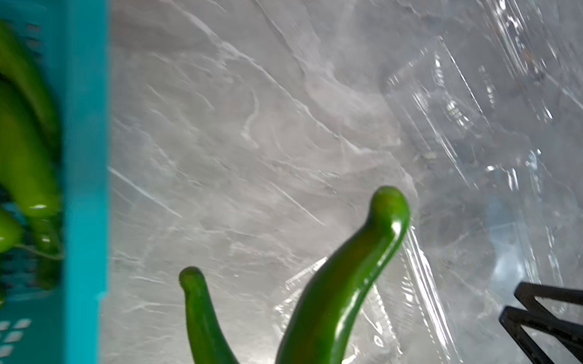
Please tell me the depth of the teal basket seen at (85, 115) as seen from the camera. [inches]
around 6.2 in

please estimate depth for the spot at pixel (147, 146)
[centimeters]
around 26.2 cm

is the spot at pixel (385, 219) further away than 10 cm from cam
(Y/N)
N

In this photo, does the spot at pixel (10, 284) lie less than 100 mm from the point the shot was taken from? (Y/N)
N

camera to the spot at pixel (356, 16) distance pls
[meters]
around 0.332 m

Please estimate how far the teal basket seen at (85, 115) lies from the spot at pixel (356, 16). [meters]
around 0.266 m

